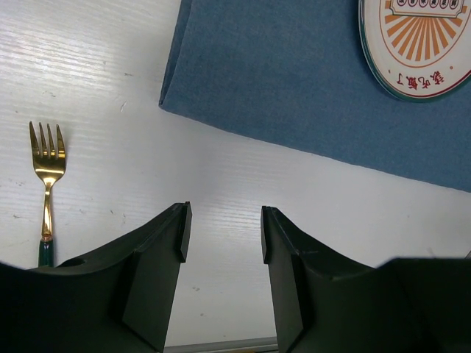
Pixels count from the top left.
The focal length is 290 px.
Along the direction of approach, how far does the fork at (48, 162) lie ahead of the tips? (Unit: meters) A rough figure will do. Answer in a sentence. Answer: Depth-wise, along the approach, the fork at (48, 162) lies in front of the fingers by 0.08 meters.
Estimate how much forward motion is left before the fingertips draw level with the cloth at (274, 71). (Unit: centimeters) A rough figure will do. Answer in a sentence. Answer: Along the gripper's pointing direction, the cloth at (274, 71) lies ahead of the fingertips by 16 centimeters.
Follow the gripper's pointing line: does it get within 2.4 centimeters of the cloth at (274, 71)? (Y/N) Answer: N.
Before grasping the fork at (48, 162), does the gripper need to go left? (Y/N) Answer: Y.
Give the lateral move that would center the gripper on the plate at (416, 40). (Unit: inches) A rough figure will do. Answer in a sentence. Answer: I need to move sideways to line up with the plate at (416, 40), and the move is 8 inches to the right.
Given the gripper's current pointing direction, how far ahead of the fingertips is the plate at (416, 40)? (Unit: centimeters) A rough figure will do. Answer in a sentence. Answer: Along the tool axis, the plate at (416, 40) sits beyond the tool tip by 23 centimeters.
